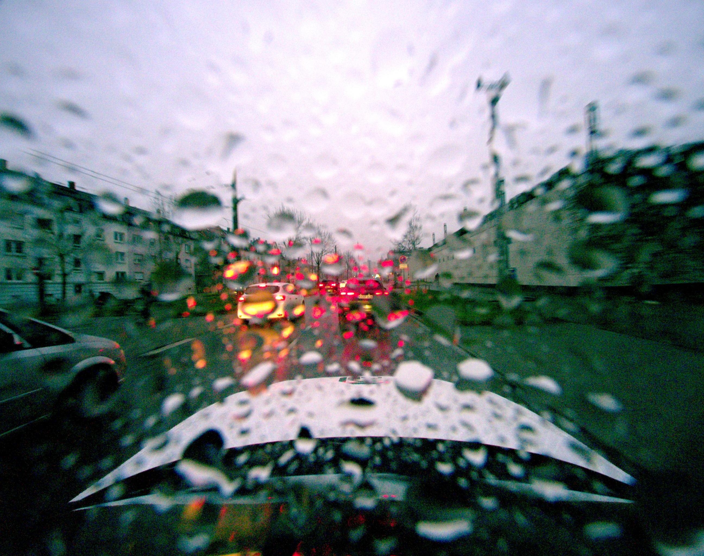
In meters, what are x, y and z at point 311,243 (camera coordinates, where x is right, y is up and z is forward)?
(-5.59, 3.97, 32.45)

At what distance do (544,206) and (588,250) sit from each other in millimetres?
4149

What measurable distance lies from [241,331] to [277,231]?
54.6ft

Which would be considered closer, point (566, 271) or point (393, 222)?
point (566, 271)

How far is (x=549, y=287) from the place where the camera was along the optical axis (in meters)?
15.4

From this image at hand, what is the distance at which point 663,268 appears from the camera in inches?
468

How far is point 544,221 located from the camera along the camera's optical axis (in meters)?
15.5

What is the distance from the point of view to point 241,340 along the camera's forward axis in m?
8.54

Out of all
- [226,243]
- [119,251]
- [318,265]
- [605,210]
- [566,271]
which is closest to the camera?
[605,210]

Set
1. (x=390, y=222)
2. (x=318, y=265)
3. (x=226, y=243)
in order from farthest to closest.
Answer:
(x=318, y=265), (x=390, y=222), (x=226, y=243)

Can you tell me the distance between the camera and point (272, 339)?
341 inches

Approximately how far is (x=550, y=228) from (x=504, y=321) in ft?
36.2

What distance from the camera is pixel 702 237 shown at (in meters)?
11.8

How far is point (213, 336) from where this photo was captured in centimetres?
816

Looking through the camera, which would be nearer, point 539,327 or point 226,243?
point 539,327

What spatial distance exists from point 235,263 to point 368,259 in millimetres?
12705

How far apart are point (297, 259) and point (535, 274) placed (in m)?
54.2

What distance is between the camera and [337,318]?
27.5 ft

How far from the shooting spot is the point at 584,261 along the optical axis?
1278 cm

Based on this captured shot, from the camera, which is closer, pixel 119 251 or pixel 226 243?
pixel 226 243

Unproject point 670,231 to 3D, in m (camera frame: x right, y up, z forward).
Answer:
(14.10, 1.99, 11.85)

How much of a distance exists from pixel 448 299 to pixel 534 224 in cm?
907

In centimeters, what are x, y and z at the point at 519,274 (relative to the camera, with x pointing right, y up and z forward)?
(1146, 12, 1854)
